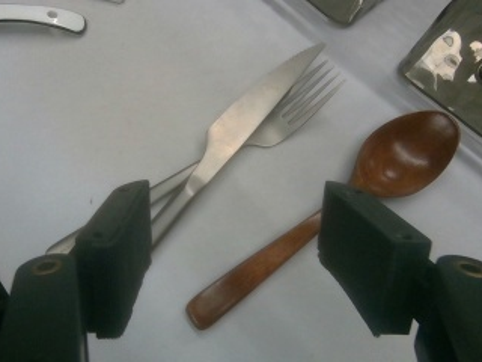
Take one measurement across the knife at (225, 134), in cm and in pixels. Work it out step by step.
True size ~ 2.1 cm
Edge pixels: (212, 124), (240, 147)
Size in the image = sqrt((240 - 212)**2 + (147 - 124)**2) = 36 px
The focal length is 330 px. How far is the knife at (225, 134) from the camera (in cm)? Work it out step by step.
Depth = focal length * true size / size in the image = 330 * 2.1 / 36 = 19.2 cm
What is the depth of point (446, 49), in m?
0.183
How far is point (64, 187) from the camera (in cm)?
18.8
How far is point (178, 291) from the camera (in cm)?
17.0
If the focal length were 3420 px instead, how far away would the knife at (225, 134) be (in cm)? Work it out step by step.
Depth = focal length * true size / size in the image = 3420 * 2.1 / 36 = 199.5 cm
